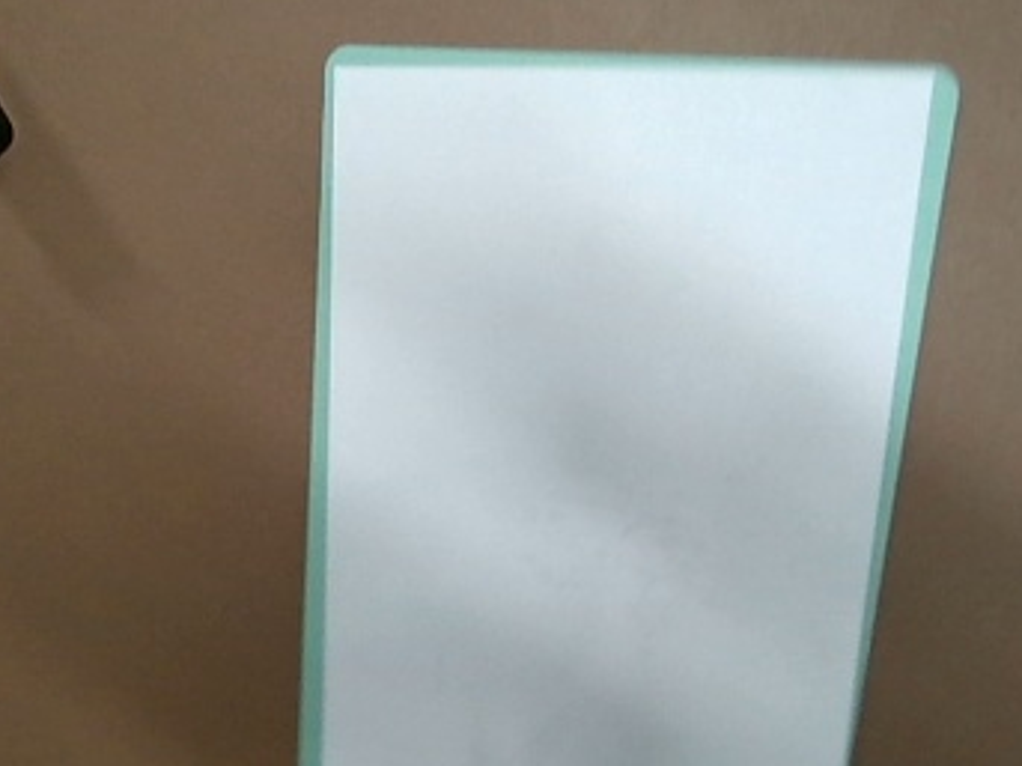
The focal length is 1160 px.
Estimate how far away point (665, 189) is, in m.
0.409
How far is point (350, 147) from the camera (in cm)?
43.5
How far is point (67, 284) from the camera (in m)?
0.478
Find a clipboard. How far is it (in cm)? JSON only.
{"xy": [624, 287], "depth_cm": 42.0}
